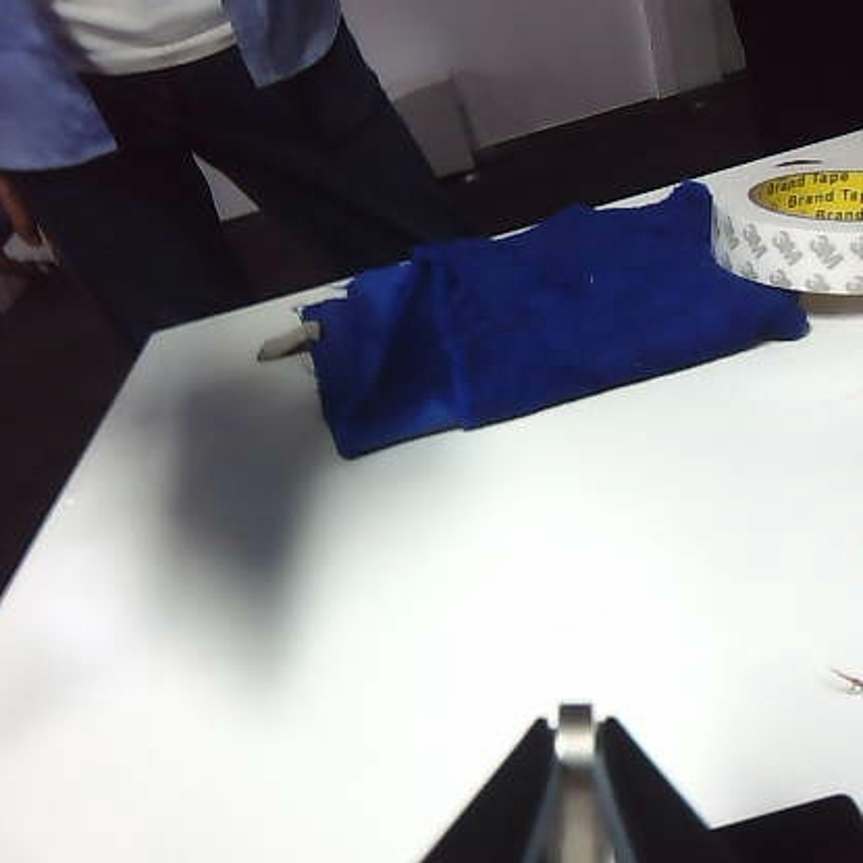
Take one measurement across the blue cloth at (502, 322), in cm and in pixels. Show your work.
Real span ≈ 20.0 cm
Endpoints: (317, 372), (718, 266)
Apparent span = √((718 - 317)² + (372 - 266)²) = 415 px
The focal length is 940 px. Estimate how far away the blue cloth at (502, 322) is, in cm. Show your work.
Depth = focal length × real span / apparent span = 940 × 20.0 / 415 = 45.3 cm
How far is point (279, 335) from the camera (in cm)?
52.9
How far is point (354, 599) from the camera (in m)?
0.320
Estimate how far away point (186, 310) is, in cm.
103.0
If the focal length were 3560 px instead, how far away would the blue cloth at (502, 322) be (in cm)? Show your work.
Depth = focal length × real span / apparent span = 3560 × 20.0 / 415 = 171.6 cm
